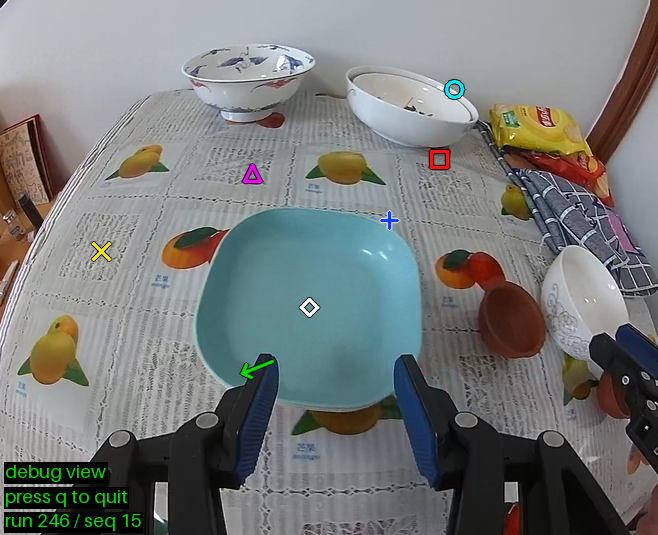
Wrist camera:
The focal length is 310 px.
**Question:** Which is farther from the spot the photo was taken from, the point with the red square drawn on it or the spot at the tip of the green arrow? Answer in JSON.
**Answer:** {"value": "point with the red square drawn on it"}

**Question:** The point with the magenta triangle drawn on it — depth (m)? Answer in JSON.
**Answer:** {"value_m": 0.31}

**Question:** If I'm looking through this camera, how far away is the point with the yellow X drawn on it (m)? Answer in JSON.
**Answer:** {"value_m": 0.23}

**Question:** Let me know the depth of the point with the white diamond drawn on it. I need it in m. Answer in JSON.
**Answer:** {"value_m": 0.22}

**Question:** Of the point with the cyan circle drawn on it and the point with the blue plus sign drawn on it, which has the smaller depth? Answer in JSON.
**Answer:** {"value": "point with the blue plus sign drawn on it"}

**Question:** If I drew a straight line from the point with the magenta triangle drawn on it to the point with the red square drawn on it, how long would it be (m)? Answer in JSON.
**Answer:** {"value_m": 0.24}

